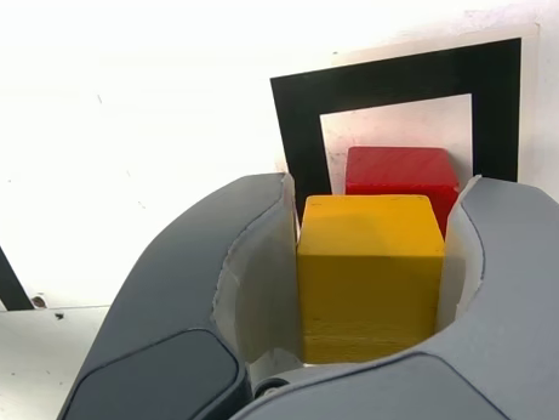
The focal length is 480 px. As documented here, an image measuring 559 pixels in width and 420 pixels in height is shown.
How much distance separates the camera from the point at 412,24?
0.180 meters

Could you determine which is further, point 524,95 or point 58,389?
point 58,389

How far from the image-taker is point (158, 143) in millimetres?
221

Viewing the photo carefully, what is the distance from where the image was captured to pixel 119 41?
20.2 centimetres

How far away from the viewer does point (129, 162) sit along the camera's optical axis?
0.228 metres

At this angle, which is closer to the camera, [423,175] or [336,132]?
[423,175]

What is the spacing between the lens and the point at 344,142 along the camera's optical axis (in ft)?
0.673

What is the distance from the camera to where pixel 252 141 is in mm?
212

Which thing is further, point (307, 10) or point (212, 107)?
point (212, 107)

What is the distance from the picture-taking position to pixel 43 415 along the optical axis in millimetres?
331

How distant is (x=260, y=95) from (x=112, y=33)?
0.067 meters

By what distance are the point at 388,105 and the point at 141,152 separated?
115mm

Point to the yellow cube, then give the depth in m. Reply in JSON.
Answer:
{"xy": [371, 274], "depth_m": 0.125}

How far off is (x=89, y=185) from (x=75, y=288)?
0.069 meters

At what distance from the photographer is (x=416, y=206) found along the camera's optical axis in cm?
14.7

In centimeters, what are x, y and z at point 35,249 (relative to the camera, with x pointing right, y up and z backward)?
(-13.4, -2.2, -26.2)

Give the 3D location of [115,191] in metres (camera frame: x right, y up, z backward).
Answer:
(-0.081, 0.009, -0.236)
